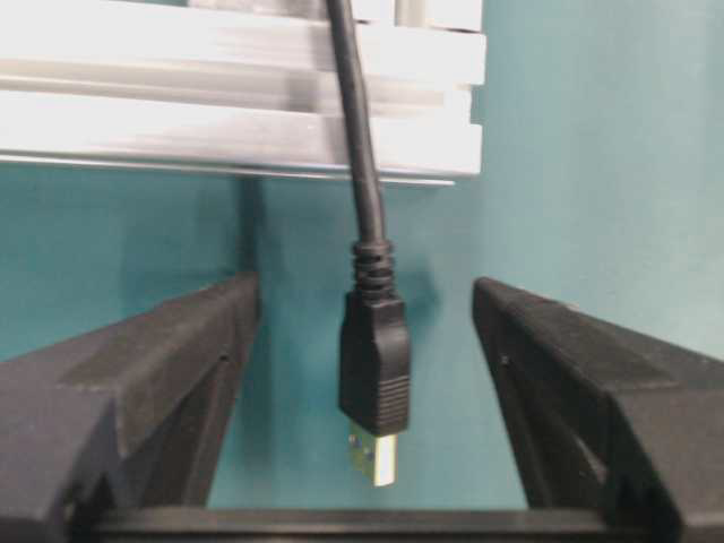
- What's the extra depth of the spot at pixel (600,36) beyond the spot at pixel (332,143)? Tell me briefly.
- Something like 3.5 cm.
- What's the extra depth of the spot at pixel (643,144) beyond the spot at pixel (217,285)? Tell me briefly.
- Something like 2.6 cm.
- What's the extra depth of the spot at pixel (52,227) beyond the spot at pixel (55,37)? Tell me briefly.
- Something like 2.8 cm.
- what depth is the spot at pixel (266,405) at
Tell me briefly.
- 17.0 cm.
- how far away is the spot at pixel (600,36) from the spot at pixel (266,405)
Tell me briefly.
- About 12.3 cm apart.
